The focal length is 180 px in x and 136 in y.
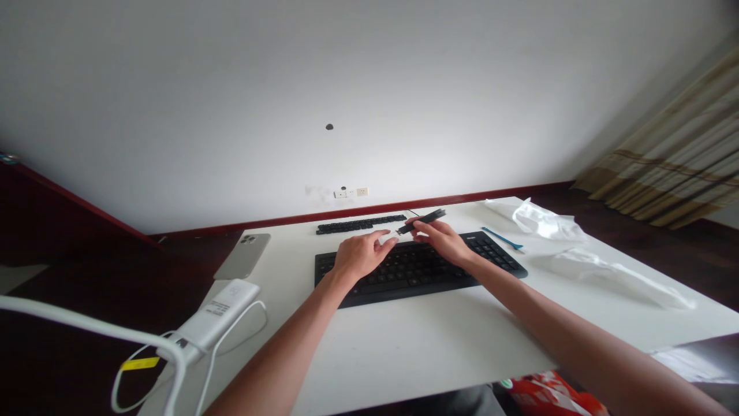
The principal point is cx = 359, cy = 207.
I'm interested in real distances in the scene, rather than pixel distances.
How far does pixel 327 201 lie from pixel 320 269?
3.567 feet

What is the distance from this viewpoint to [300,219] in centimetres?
139.7

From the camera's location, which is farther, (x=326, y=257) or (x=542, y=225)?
(x=542, y=225)

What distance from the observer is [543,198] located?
6.019 feet

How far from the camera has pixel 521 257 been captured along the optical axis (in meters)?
0.402

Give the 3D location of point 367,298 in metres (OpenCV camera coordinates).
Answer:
(0.015, 0.222, 0.328)

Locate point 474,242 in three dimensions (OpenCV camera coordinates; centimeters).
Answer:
(27.1, 11.1, 42.3)

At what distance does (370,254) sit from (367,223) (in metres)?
0.205

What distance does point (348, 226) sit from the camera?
1.723ft

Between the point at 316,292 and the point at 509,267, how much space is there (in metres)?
0.382

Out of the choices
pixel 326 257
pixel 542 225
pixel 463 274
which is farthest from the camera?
pixel 542 225

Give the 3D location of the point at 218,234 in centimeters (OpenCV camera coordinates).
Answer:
(-123.8, 31.2, 156.1)

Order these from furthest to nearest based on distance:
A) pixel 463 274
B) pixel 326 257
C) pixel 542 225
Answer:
pixel 542 225, pixel 326 257, pixel 463 274

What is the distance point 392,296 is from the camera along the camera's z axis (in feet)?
1.095

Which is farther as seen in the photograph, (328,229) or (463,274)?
(328,229)

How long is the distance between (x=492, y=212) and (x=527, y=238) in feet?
0.416

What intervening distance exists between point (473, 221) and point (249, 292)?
1.946ft

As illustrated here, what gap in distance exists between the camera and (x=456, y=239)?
0.322 meters

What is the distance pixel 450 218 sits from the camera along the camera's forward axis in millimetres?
537

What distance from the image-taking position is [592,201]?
1544mm

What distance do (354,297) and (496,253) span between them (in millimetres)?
330

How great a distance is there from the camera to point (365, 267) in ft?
1.060

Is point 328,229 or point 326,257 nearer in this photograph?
point 326,257
